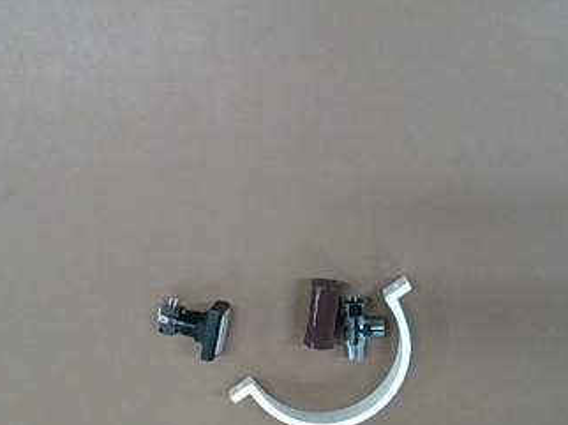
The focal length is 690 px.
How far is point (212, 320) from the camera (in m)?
0.62
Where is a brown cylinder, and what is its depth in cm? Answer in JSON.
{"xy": [327, 290], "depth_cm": 61.9}
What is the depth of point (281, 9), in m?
0.60
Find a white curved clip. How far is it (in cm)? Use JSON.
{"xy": [362, 410], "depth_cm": 64.9}
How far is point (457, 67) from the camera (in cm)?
59.9
